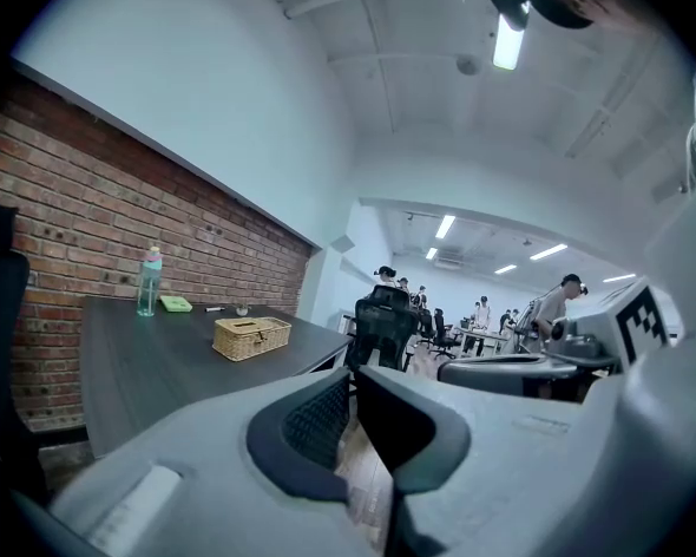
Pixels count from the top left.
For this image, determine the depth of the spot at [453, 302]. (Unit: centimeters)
444.9 cm
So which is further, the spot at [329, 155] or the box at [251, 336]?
the spot at [329, 155]
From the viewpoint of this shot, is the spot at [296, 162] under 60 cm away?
no
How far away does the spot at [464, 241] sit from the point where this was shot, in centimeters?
409.0 cm
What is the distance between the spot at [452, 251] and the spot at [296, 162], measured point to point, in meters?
4.749 m
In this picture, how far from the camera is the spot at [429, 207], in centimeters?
178.1 cm
